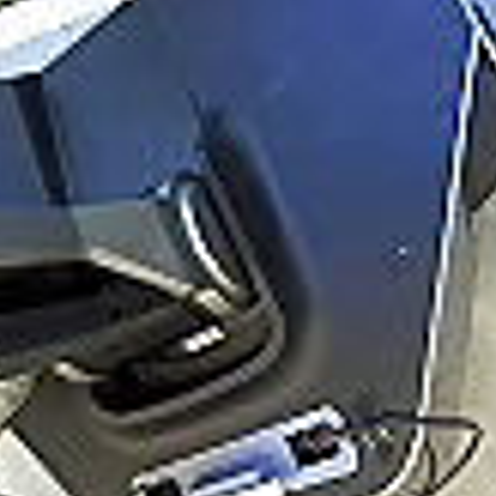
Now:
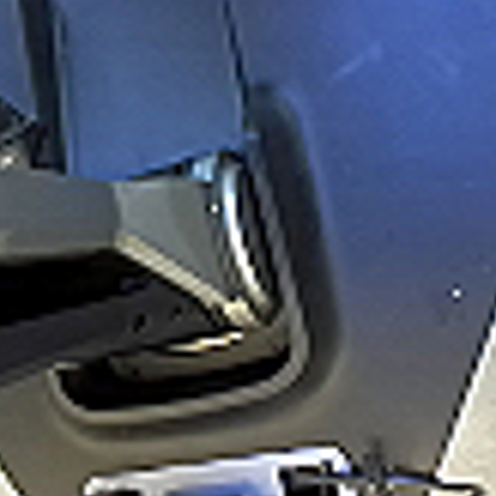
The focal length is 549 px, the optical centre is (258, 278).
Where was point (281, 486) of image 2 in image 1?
[290, 453]
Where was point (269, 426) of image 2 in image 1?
[269, 401]
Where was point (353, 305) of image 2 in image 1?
[317, 280]
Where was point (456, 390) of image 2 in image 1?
[419, 334]
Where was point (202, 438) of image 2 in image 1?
[216, 422]
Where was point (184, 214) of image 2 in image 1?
[145, 227]
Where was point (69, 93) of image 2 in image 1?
[68, 158]
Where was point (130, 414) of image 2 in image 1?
[152, 412]
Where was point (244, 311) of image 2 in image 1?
[218, 299]
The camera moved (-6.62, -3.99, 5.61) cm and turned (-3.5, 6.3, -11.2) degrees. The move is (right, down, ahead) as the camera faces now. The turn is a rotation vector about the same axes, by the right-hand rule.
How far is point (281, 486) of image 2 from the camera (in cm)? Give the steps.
Match in image 1: (290, 453)
Lens distortion: small
With the camera's turn undone = (290, 453) rotated by (3.5, -6.3, 11.2) degrees = (199, 414)
Shift in x = 199 - 281 = -82 px
Pixels from centre = 199 - 258 = -59 px
Depth = (focal length * move right - pixels from centre * move ahead) / shift = (549 * (-6.62) - (-59) * 5.61) / (-82) = (-3634.38 - (-330.99)) / (-82) = -3303.39 / (-82) = 40.3 cm
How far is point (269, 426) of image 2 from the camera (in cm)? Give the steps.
Match in image 1: (269, 401)
Lens distortion: small
With the camera's turn undone = (269, 401) rotated by (3.5, -6.3, 11.2) degrees = (188, 361)
Shift in x = 188 - 269 = -81 px
Pixels from centre = 188 - 258 = -70 px
Depth = (focal length * move right - pixels from centre * move ahead) / shift = (549 * (-6.62) - (-70) * 5.61) / (-81) = (-3634.38 - (-392.7)) / (-81) = -3241.68 / (-81) = 40.0 cm
